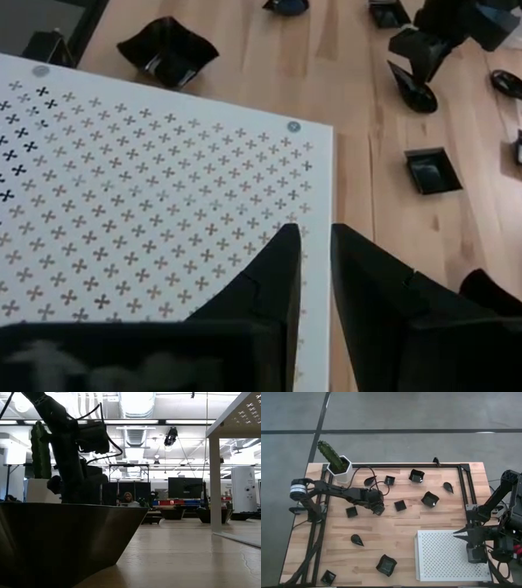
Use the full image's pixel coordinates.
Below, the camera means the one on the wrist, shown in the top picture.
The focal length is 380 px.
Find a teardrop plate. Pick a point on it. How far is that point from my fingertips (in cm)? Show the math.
Where the fingertips would meet: at (324, 244), depth ≈ 10.9 cm
Teardrop plate: at (419, 95), depth ≈ 53.9 cm
Ahead = object depth − fingertip depth = 53.9 − 10.9 = 43.0 cm
Right of the fingertips ≈ 17.7 cm
Down from the fingertips ≈ -13.9 cm
Total distance = √(ahead² + right² + down²) = √(43.0² + 17.7² + (-13.9)²) = 48.5 cm
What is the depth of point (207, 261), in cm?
21.6
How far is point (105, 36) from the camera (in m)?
0.466
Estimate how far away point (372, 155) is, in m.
0.480
